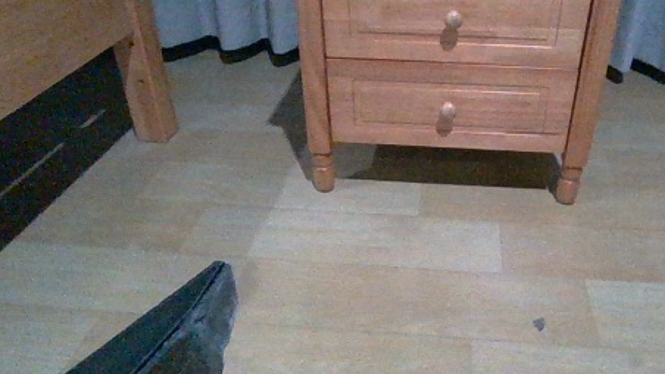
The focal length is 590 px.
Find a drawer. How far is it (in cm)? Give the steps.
Location: (409, 9)
Edge pixels: (322, 6), (588, 18)
Span in the image = sqrt((588 - 322)^2 + (18 - 6)^2) = 266 px
Real span: about 36.8 cm
Distance from the camera = focal length * real span / span in the image = 590 * 36.8 / 266 = 81.6 cm
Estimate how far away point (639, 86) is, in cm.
140.2
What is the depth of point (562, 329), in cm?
74.4
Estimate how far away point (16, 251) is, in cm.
85.9
